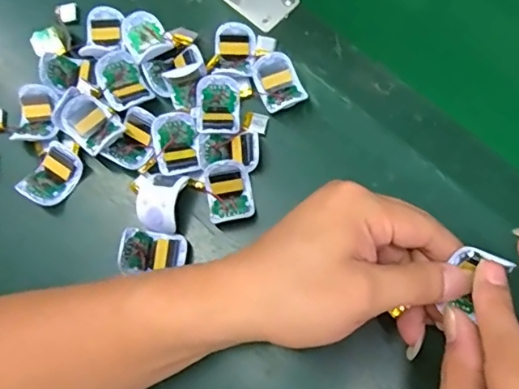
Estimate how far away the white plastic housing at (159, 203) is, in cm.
35.5
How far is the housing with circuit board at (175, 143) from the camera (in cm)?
36.7
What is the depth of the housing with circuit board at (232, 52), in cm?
39.1
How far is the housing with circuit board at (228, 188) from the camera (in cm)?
36.2
